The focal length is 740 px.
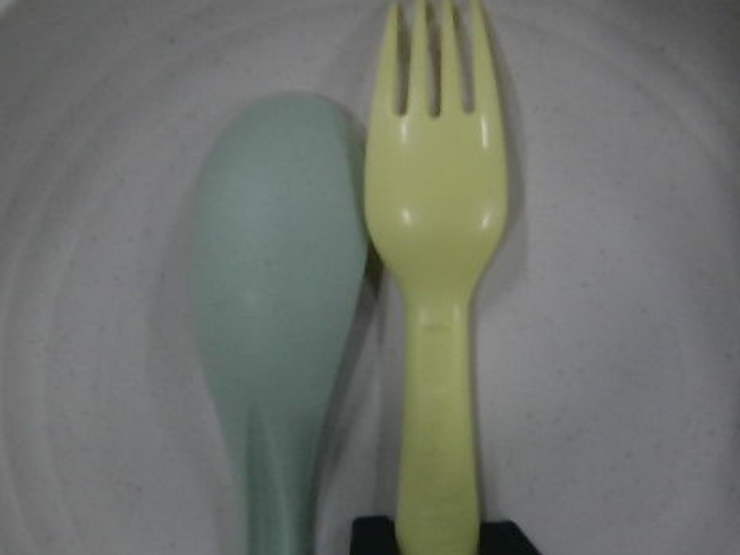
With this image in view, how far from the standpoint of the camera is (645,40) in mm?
137

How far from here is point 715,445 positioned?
148mm

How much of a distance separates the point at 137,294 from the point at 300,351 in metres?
0.039

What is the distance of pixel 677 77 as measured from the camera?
140 mm

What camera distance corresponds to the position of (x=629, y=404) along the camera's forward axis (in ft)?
0.489

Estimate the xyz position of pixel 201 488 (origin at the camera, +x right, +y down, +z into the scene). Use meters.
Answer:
(-0.036, 0.045, 0.158)

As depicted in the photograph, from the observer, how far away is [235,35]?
0.148 metres

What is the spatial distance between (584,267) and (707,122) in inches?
1.44

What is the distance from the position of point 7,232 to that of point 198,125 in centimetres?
4.7

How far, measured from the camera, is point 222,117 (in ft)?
0.507

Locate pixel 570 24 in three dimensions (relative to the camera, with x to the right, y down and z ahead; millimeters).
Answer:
(38, -48, 140)

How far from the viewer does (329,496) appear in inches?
6.13

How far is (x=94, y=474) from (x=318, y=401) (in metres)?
0.054

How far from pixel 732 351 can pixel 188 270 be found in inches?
4.37

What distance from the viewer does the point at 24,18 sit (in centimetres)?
13.5

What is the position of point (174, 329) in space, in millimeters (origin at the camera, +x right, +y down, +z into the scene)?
(-41, 11, 158)

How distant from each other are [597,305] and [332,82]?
7.0 centimetres

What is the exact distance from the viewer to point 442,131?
0.460ft
